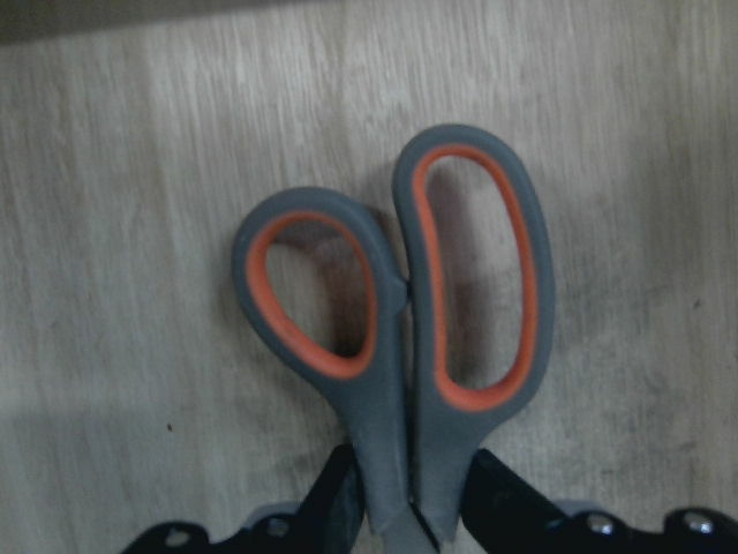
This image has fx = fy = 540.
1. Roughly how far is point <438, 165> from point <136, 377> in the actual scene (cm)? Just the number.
10.2
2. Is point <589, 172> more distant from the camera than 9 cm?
yep
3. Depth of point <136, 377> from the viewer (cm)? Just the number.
15.0
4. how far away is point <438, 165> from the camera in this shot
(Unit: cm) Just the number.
14.1
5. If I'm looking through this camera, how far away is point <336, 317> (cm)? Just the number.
14.7
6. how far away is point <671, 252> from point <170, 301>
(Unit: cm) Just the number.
13.7
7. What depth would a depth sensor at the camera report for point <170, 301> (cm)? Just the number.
14.6
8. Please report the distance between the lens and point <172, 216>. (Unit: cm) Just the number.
14.3
